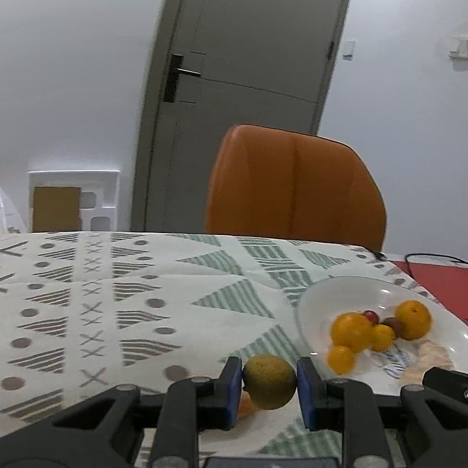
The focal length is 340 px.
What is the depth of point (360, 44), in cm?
128.6
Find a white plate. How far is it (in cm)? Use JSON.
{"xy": [321, 294], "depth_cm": 33.3}
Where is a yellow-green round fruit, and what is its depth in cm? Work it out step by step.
Pixel: (270, 385)
Endpoints: (268, 353), (271, 410)
Apparent size = √((271 − 268)² + (410 − 353)²) = 57 px
Real size ≈ 2.3 cm
Depth = focal length × real size ÷ apparent size = 340 × 2.3 ÷ 57 = 13.7 cm
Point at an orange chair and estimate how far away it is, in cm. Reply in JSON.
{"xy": [295, 184], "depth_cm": 79.2}
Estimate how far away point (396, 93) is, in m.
1.135
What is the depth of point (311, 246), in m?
0.537
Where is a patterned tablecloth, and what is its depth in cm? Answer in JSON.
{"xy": [91, 299], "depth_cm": 29.5}
